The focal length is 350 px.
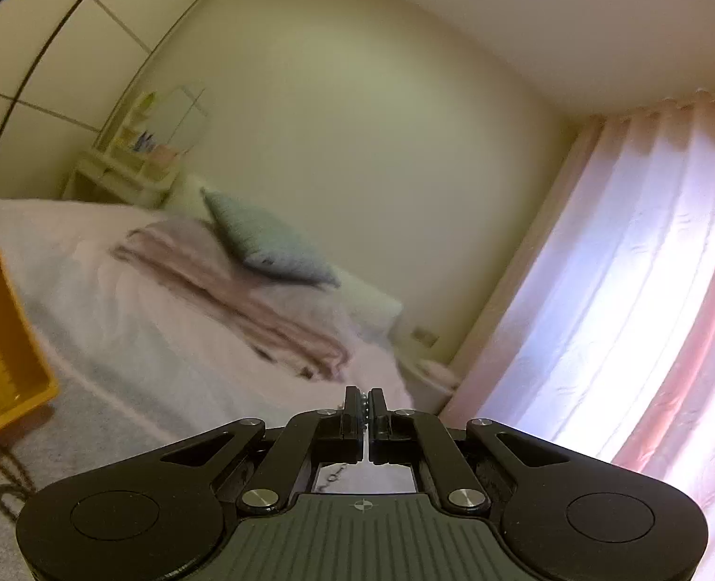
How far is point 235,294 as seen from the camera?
91.6 cm

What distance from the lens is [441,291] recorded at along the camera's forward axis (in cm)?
220.6

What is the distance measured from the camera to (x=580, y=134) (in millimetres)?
2010

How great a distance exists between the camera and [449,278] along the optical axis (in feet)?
7.206

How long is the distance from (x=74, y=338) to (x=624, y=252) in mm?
1946

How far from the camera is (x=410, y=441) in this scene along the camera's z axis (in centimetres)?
8.7

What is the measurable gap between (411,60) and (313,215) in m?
1.254

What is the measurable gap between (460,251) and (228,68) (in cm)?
195.1

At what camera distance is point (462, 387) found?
6.003 feet

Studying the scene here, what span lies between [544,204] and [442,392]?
1436mm

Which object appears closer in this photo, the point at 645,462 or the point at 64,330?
the point at 64,330

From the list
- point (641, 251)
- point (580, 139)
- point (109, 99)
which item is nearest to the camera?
point (641, 251)

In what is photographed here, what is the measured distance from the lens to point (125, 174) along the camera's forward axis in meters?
1.619

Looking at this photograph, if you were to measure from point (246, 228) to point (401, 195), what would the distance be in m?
1.332

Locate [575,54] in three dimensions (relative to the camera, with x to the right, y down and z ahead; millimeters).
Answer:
(1267, -1424, 1434)

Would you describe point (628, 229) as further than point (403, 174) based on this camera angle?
No

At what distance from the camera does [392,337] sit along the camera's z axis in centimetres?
221.6

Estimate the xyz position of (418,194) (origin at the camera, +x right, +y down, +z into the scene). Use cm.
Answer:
(37.2, -59.5, 210.3)

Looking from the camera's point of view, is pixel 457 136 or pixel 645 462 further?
pixel 457 136

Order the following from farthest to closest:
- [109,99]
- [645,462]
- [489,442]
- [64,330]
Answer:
[109,99]
[645,462]
[64,330]
[489,442]

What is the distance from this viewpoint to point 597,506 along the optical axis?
0.044 metres

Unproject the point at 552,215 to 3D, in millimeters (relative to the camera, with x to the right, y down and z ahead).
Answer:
(1227, -489, 1961)

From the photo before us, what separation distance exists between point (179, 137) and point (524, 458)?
2.416m
